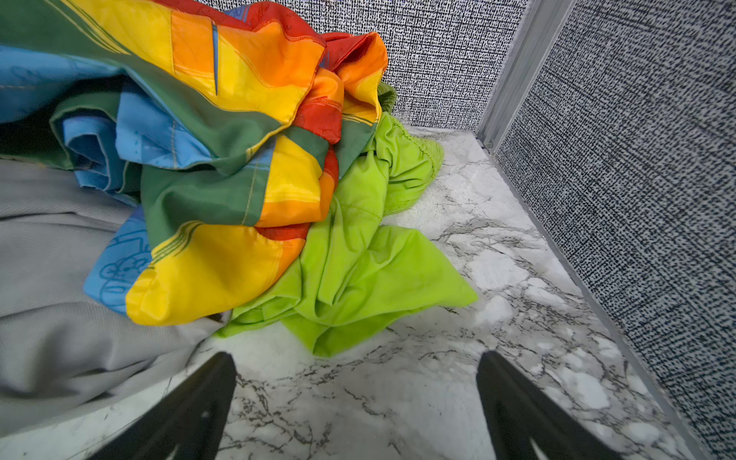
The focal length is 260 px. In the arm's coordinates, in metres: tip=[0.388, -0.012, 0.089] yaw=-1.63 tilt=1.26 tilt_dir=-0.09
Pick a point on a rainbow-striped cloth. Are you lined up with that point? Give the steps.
Rainbow-striped cloth: at (236, 101)
Going straight down, the gripper lands at: (341, 419)
Gap right in the image ≈ -0.085 m
Gap up in the image ≈ 0.155 m
Image right, in the arm's axes = (cos(yaw), sin(yaw)) = (cos(-1.63), sin(-1.63)) = (-0.059, -0.998)
Image up, in the arm's axes = (-sin(yaw), cos(yaw)) = (0.998, -0.059)
Move = gap right × image right + gap up × image up = -0.085 × (-0.059, -0.998) + 0.155 × (0.998, -0.059) = (0.160, 0.076) m
New position = tip + move = (0.388, -0.012) + (0.160, 0.076) = (0.548, 0.064) m
Length of the move = √(0.160² + 0.076²) = 0.177 m
Lined up (within 0.02 m)? 0.177 ≥ 0.02, so no
